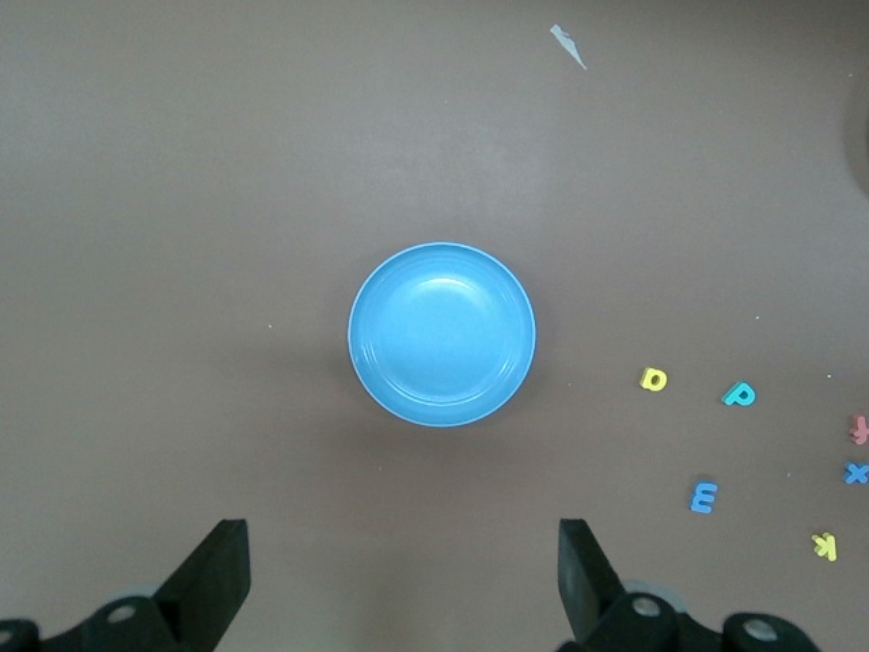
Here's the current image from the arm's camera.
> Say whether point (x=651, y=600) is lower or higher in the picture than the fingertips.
lower
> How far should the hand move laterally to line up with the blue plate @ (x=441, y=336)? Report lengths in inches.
right by 0.5 in
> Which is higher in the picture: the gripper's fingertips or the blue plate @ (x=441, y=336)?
the blue plate @ (x=441, y=336)
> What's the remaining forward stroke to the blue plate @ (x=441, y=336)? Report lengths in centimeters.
41.2 cm
